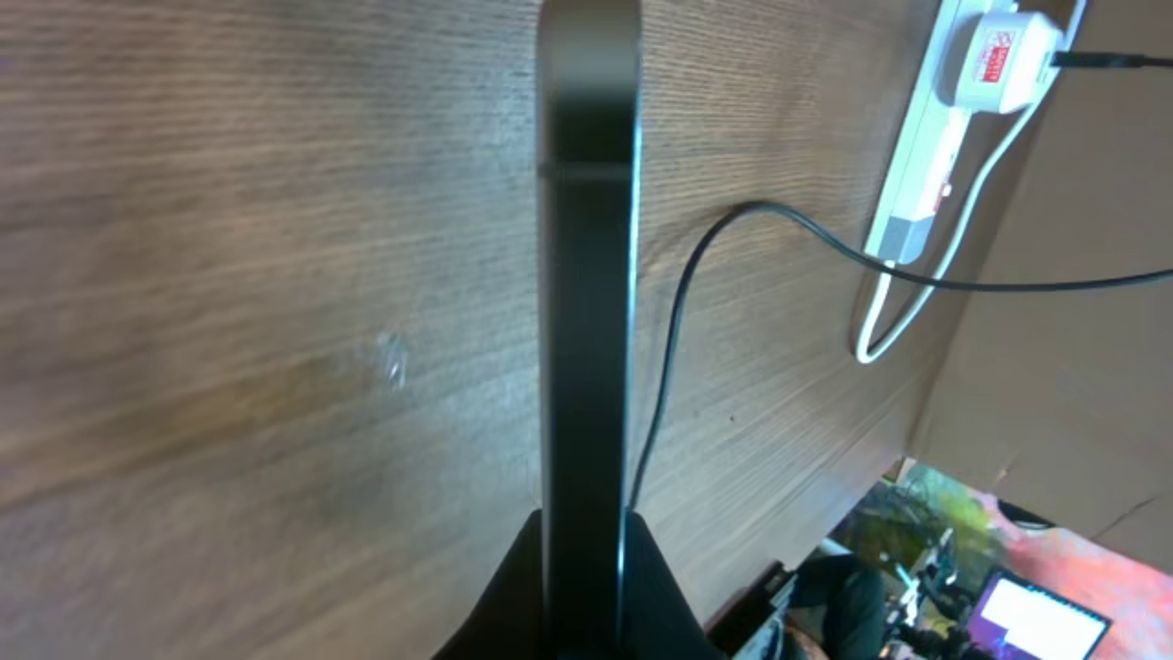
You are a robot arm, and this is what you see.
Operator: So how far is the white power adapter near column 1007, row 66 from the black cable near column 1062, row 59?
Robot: 45 mm.
